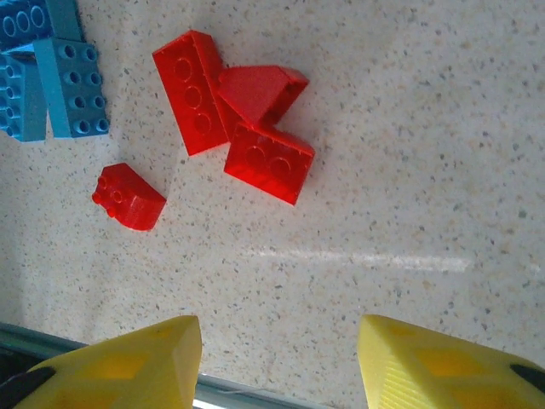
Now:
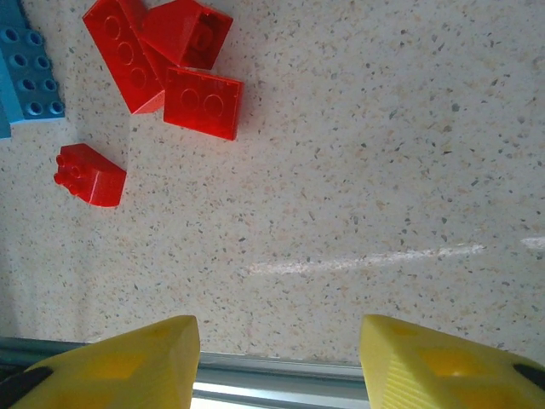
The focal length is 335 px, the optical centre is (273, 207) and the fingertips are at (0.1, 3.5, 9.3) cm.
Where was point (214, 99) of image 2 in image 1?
[281, 163]
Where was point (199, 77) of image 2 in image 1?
[270, 140]
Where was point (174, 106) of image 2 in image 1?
[236, 159]
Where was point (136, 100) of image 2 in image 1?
[196, 143]
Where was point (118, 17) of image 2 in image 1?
[192, 62]
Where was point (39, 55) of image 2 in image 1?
[92, 72]
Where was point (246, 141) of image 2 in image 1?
[301, 198]
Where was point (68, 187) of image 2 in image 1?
[106, 207]
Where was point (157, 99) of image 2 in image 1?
[219, 148]
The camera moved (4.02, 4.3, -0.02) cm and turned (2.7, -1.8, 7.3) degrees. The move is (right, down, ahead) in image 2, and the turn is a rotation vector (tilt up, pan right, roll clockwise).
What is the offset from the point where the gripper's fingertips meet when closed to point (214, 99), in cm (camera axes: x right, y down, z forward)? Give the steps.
Match in image 1: (281, 163)
Lens distortion: small
Corrected for the turn = (281, 163) rotated by (-2.7, 1.8, -7.3) degrees = (287, 178)
Disparity in y = 178 - 99 = 79 px
Pixels from centre = 178 - 207 = -29 px
Depth = (focal length * move down - pixels from centre * move ahead) / disparity = (335 * 4.3 - (-29) * (-0.02)) / 79 = (1440.5 - 0.58) / 79 = 1439.92 / 79 = 18.2 cm
Right of the camera = (x - centre x) * depth / focal length = (214 - 273) * 18.2 / 335 = -3.2 cm
Down from the camera = (y - centre y) * depth / focal length = (99 - 207) * 18.2 / 335 = -5.9 cm
From the fingertips = (right, down, depth) - fingertips = (-3.2, -5.9, 18.2) - (0.1, 3.5, 9.3) = (-3.3, -9.4, 8.9) cm
Between the fingers? no
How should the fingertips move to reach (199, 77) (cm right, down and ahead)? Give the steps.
Match in image 1: (270, 140)
Lens distortion: small
Corrected for the turn = (270, 140) rotated by (-2.7, 1.8, -7.3) degrees = (273, 156)
Disparity in y = 156 - 77 = 79 px
Pixels from centre = 156 - 207 = -51 px
Depth = (focal length * move down - pixels from centre * move ahead) / disparity = (335 * 4.3 - (-51) * (-0.02)) / 79 = (1440.5 - 1.02) / 79 = 1439.48 / 79 = 18.2 cm
Right of the camera = (x - centre x) * depth / focal length = (199 - 273) * 18.2 / 335 = -4.0 cm
Down from the camera = (y - centre y) * depth / focal length = (77 - 207) * 18.2 / 335 = -7.1 cm
From the fingertips = (right, down, depth) - fingertips = (-4.0, -7.1, 18.2) - (0.1, 3.5, 9.3) = (-4.1, -10.6, 8.9) cm
Between the fingers? no
